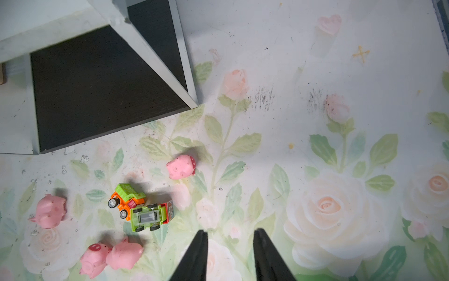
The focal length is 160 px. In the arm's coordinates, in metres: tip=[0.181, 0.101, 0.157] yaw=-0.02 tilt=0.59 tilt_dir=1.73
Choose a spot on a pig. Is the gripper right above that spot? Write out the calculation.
Pig: at (50, 211)
Where the gripper would land: (238, 192)
Error right in the picture ≈ -0.291 m
Error up in the picture ≈ -0.031 m
Picture right, in the arm's axes = (cos(yaw), sin(yaw)) = (cos(-0.02), sin(-0.02)) = (1.000, -0.020)
Picture up, in the arm's axes = (-sin(yaw), cos(yaw)) = (0.020, 1.000)
Move = error right × picture right + error up × picture up = -0.291 × (1.000, -0.020) + (-0.031) × (0.020, 1.000) = (-0.292, -0.025) m
New position = tip + move = (0.181, 0.101) + (-0.292, -0.025) = (-0.111, 0.076) m
Length of the move = √((-0.292)² + (-0.025)²) = 0.293 m
Lined up (within 0.02 m)? 0.293 ≥ 0.02, so no
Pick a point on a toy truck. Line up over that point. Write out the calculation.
Toy truck: at (125, 199)
Where the gripper would land: (238, 192)
Error right in the picture ≈ -0.166 m
Error up in the picture ≈ -0.010 m
Picture right, in the arm's axes = (cos(yaw), sin(yaw)) = (cos(-0.02), sin(-0.02)) = (1.000, -0.020)
Picture up, in the arm's axes = (-sin(yaw), cos(yaw)) = (0.020, 1.000)
Move = error right × picture right + error up × picture up = -0.166 × (1.000, -0.020) + (-0.010) × (0.020, 1.000) = (-0.166, -0.007) m
New position = tip + move = (0.181, 0.101) + (-0.166, -0.007) = (0.015, 0.094) m
Length of the move = √((-0.166)² + (-0.007)²) = 0.166 m
Already lined up (within 0.02 m)? 0.166 ≥ 0.02, so no
